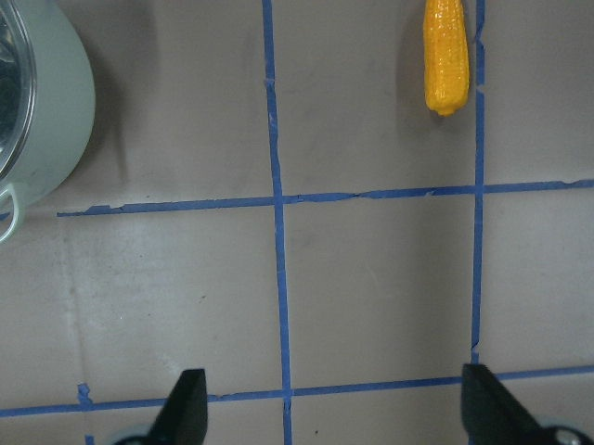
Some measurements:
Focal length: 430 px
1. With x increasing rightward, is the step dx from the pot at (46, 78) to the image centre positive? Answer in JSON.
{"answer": "yes"}
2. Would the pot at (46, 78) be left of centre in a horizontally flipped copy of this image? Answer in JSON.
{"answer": "no"}
